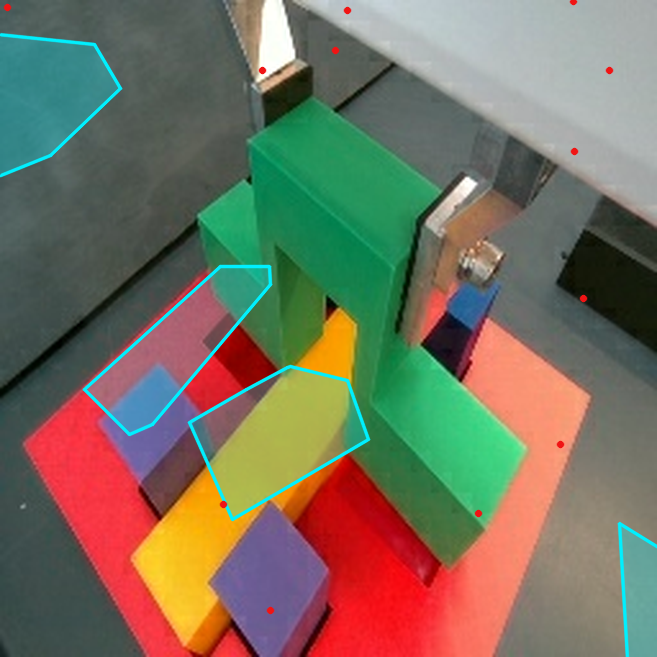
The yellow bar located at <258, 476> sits 18.2 cm from the camera.
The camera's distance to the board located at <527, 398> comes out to 23.3 cm.
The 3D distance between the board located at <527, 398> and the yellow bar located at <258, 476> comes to 15.9 cm.
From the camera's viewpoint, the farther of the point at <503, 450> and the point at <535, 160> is the point at <503, 450>.
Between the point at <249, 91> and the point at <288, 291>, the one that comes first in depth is the point at <249, 91>.
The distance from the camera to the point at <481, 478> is 14.6 cm.
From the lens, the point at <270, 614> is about 13.2 cm away.
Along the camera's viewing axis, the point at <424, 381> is 16.5 cm out.
